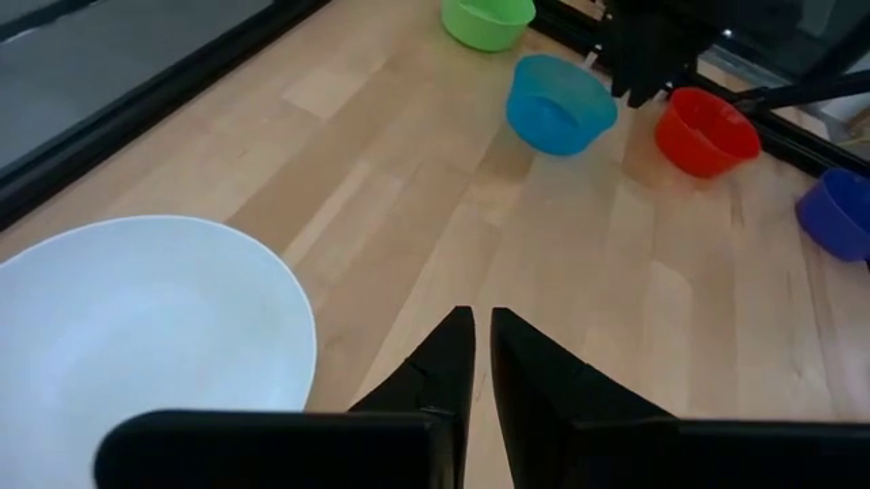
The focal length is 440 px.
Quick check: is the light blue bowl at (560, 101) too wide for fingers that open to 21 cm?
[A] Yes [B] No
B
Measured from the camera's view, what's the offset of the light blue bowl at (560, 101) from the green bowl at (485, 21) in left/right, up/down and forward/back?
[A] 7.6 cm to the left, 10.5 cm up and 3.6 cm back [B] 7.6 cm to the right, 10.5 cm up and 3.6 cm back [C] 7.6 cm to the right, 10.5 cm down and 3.6 cm back [D] 7.6 cm to the left, 10.5 cm down and 3.6 cm back
C
